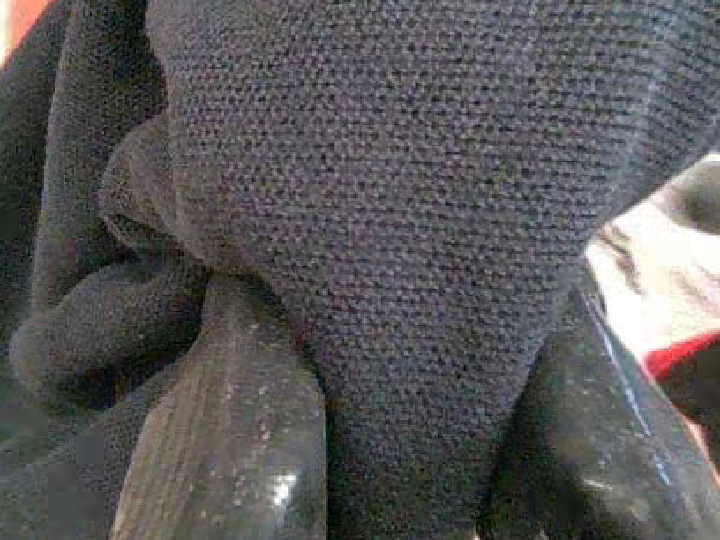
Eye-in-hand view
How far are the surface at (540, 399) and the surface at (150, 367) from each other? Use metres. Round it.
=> 0.06 meters.
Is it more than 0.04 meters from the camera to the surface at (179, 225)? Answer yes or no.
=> Yes.
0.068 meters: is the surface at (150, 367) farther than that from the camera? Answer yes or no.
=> Yes.
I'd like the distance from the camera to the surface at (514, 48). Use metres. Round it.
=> 0.06 meters.
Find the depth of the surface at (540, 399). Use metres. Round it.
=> 0.06 meters.
